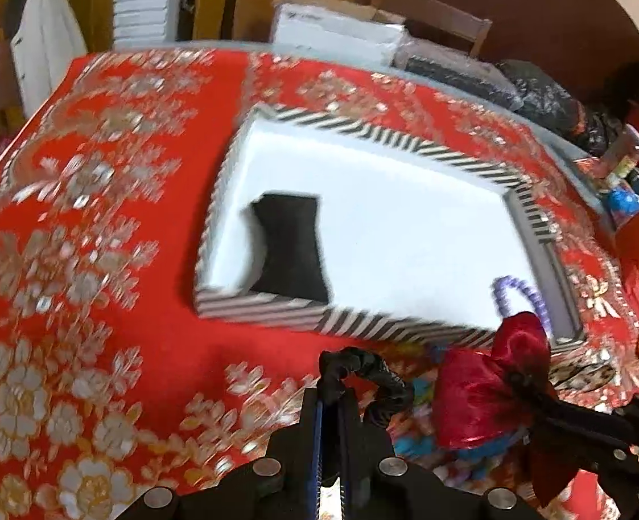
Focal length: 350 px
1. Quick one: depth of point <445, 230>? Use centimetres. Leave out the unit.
32.7
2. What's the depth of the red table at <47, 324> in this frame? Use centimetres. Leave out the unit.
18.7
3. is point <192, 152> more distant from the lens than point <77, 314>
Yes
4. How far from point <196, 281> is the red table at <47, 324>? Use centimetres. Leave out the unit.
12.2
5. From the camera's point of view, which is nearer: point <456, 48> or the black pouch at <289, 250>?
black pouch at <289, 250>
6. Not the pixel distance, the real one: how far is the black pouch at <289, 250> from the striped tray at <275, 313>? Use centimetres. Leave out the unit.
4.2
